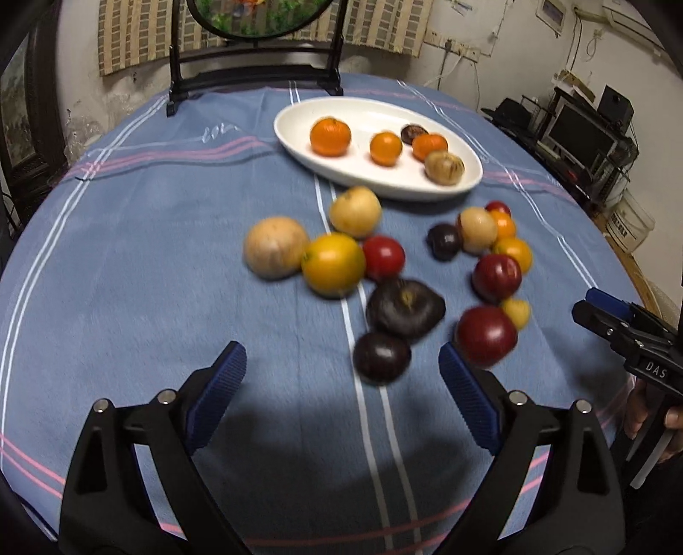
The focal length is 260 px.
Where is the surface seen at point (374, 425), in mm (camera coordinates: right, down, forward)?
(17, 81, 120)

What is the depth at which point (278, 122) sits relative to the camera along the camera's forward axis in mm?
259

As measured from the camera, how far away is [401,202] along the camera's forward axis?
0.785 ft

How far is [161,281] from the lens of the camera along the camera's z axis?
0.152 m

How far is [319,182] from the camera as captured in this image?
9.23 inches

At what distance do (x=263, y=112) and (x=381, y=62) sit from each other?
958 millimetres

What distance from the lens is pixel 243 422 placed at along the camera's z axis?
11.1 centimetres

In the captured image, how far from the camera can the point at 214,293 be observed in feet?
0.509

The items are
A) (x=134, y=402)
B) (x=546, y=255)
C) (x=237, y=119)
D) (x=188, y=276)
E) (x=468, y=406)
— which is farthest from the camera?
(x=237, y=119)

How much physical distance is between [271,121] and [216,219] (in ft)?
0.722

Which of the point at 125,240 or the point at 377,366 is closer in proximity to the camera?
the point at 377,366

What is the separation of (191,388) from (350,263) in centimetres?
10.7

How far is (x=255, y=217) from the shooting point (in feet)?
0.663

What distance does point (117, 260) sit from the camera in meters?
0.154

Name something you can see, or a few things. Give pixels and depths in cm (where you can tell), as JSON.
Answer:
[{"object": "glossy red fruit", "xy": [487, 336], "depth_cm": 12.9}, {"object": "white plate", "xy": [465, 182]}, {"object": "pale tan fruit", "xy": [275, 246], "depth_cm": 15.4}, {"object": "mottled tan fruit", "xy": [444, 167], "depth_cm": 24.7}]

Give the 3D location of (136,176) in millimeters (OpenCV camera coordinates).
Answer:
(-230, -105, 215)

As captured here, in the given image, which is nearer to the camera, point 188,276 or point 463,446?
point 463,446

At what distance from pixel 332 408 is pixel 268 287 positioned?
0.280ft
